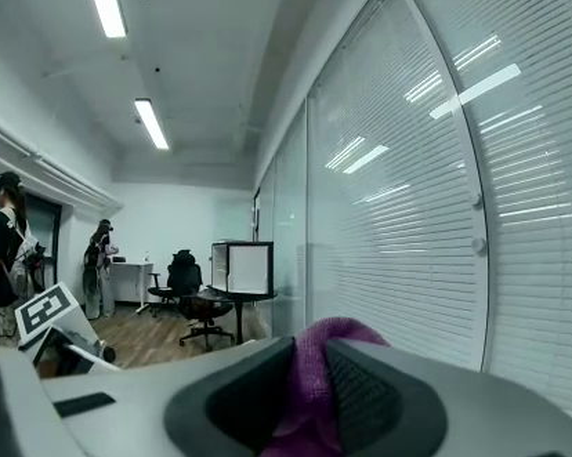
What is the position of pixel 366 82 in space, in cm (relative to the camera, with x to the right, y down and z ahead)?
(37.1, -70.8, 84.1)

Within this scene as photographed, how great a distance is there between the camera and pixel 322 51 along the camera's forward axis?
1.287 meters

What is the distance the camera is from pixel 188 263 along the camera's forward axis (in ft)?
9.272

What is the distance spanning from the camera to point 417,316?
1.718 feet

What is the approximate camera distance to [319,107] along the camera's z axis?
4.509ft

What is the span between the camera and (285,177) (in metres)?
2.125

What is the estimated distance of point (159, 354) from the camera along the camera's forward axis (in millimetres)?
1886

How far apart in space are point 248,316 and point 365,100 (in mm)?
3560

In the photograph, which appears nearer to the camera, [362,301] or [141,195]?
[362,301]

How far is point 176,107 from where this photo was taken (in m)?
3.038

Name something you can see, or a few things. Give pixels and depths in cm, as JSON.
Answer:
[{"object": "cloth", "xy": [310, 388], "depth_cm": 8.0}]

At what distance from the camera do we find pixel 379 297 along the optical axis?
2.302 feet

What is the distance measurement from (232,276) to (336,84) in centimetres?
160.2

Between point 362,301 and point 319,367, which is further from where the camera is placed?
point 362,301

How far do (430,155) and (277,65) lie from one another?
2782 millimetres

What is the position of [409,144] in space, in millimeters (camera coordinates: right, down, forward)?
(406, -286, 600)

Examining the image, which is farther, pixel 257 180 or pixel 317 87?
pixel 257 180

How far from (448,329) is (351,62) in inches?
52.53
